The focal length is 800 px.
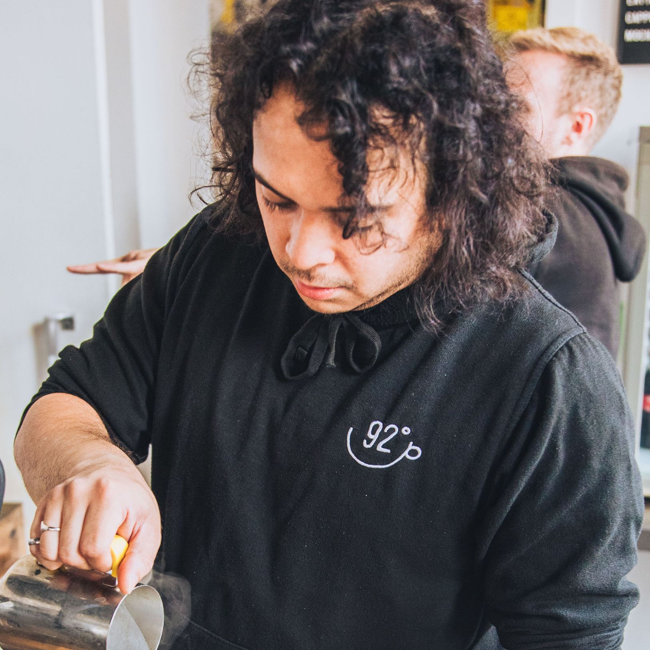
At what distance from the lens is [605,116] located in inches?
79.2

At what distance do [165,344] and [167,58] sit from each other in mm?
1521

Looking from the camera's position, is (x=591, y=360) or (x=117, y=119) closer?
(x=591, y=360)

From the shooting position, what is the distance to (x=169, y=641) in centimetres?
105

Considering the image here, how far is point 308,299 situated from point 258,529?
317 mm

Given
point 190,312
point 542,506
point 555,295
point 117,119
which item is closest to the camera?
point 542,506

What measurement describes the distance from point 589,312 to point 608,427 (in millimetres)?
858

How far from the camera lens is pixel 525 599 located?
34.7 inches

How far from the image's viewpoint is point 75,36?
187 cm

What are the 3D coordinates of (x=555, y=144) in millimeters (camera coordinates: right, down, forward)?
(562, -440, 1966)

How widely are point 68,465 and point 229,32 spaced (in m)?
0.55

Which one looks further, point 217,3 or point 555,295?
point 217,3

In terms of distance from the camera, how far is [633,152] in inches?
84.9

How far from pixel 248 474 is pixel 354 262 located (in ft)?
1.08

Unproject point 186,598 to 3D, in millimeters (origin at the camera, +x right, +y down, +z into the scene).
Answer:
(-180, 354, 1038)

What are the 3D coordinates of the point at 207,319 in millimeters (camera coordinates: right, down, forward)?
(-155, -7, 1055)

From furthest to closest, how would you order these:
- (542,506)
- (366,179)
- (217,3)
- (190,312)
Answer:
(217,3) → (190,312) → (542,506) → (366,179)

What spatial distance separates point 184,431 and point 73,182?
1114 millimetres

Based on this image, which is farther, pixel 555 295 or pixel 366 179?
pixel 555 295

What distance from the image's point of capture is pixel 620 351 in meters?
2.15

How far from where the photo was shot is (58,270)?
6.51 ft

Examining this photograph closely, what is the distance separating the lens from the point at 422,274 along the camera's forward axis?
910 mm

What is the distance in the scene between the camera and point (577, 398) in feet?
2.84
